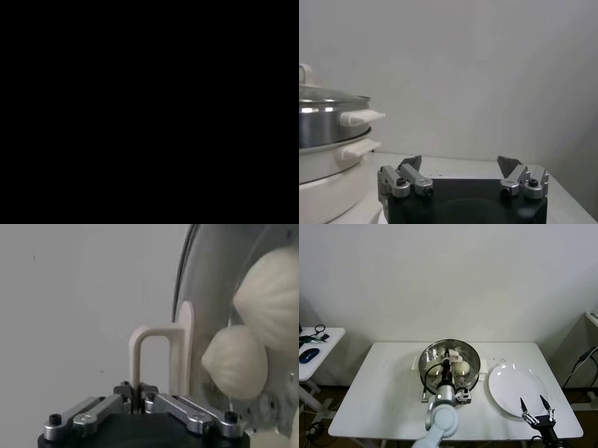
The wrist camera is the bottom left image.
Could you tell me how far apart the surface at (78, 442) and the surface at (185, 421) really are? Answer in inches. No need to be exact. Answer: It comes to 3 in.
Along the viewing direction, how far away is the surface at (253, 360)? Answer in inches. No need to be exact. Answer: About 11 in from the camera.
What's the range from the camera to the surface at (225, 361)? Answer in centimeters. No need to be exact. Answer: The camera is 29 cm from the surface at (225, 361).
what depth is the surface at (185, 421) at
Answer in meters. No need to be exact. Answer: 0.18 m, roughly.
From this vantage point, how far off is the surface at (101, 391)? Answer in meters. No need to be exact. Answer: The camera is 0.54 m from the surface at (101, 391).
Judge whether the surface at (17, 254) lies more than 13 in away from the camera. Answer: Yes.
